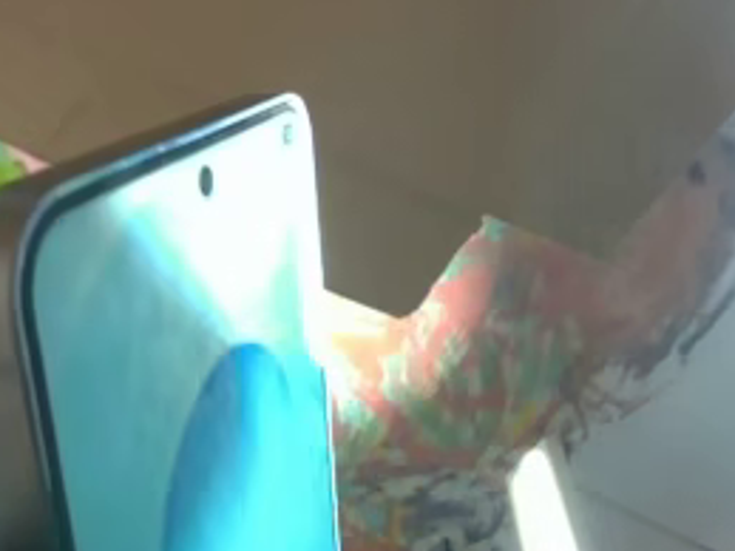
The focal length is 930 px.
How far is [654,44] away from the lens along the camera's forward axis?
0.847 meters

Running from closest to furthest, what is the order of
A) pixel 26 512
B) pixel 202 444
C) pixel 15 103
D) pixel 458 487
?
pixel 26 512 → pixel 202 444 → pixel 15 103 → pixel 458 487

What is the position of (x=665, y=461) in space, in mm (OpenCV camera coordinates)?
(838, 533, 2762)

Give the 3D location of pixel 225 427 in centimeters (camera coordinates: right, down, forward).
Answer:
(-1.7, 1.8, 11.0)

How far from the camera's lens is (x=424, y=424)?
2.910m

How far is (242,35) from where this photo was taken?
2.781 feet

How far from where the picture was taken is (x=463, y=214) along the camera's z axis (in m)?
0.954

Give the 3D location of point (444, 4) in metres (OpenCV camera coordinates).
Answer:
(0.065, -0.241, 0.834)

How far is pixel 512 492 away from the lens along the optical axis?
2888 millimetres

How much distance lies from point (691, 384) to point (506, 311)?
547 millimetres

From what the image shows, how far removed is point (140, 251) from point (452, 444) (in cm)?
290.6

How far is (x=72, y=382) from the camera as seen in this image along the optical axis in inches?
3.11

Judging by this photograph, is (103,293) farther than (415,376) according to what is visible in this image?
No

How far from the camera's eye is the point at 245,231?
0.372ft

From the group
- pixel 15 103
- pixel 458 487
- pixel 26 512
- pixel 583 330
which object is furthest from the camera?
pixel 458 487

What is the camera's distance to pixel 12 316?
0.237ft

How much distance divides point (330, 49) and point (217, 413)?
0.782m

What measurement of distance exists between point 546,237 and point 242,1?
38.3cm

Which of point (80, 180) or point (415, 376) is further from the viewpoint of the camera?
point (415, 376)

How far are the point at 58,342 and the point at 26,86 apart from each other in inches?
34.28

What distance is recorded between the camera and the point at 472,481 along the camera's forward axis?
298.5cm

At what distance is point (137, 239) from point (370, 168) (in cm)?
84.4
